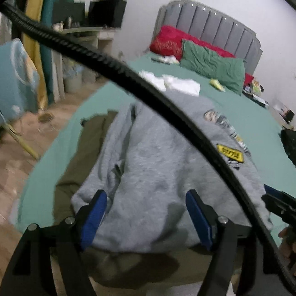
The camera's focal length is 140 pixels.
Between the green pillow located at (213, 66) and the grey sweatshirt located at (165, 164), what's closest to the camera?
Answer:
The grey sweatshirt.
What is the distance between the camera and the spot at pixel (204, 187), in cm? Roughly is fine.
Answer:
12 centimetres.
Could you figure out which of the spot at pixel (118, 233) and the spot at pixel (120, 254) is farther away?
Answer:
The spot at pixel (120, 254).
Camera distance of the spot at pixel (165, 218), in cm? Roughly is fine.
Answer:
11 centimetres.
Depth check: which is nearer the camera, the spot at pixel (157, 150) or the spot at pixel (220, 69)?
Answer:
The spot at pixel (157, 150).
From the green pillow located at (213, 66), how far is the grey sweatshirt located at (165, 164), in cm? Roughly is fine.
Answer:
135 centimetres.
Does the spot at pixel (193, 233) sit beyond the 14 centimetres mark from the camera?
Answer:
No.
